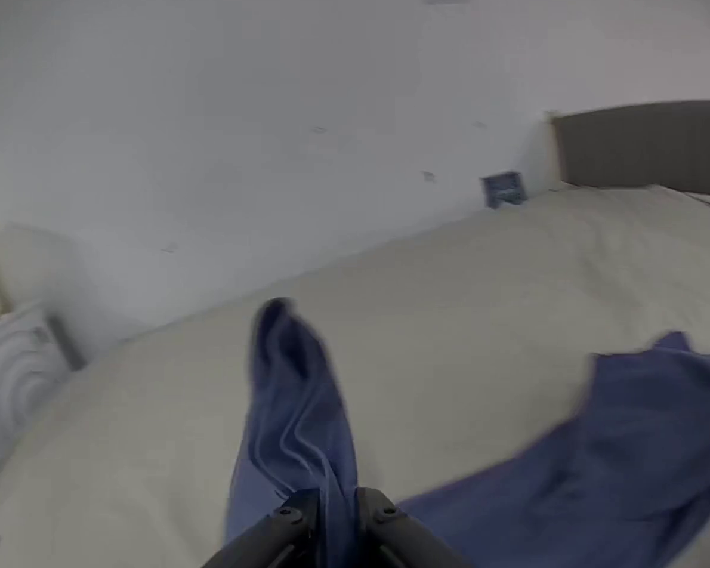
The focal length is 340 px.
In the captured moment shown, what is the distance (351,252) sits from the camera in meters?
1.17

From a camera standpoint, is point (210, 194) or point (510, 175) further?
point (510, 175)

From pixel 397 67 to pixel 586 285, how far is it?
42.08 inches

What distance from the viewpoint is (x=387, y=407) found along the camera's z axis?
33.8cm

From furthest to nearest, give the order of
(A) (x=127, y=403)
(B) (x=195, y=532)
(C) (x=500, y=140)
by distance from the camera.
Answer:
(C) (x=500, y=140) → (A) (x=127, y=403) → (B) (x=195, y=532)

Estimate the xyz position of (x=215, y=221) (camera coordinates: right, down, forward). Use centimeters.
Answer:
(-49.4, -23.9, 114.4)

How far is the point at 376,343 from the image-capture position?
18.47 inches

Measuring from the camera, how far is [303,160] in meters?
1.16

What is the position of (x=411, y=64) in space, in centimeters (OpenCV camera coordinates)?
(21.8, -85.1, 113.3)

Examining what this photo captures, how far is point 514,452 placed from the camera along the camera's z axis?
0.24 metres

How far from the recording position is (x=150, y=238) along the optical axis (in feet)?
3.60

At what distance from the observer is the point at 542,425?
0.26 metres

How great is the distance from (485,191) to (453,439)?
1249 millimetres

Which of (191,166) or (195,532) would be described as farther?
(191,166)

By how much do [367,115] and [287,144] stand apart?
308 millimetres

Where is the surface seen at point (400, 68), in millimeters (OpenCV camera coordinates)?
(177, -826, 1133)

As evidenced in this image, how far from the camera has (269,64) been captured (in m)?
1.04

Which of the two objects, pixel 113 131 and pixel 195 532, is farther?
pixel 113 131

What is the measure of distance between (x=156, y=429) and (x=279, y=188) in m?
0.94

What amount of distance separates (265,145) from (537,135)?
1119 millimetres

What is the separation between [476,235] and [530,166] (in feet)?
2.51

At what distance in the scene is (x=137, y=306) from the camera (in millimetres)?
1145

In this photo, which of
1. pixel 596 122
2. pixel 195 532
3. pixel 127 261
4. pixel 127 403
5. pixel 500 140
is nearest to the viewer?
pixel 195 532
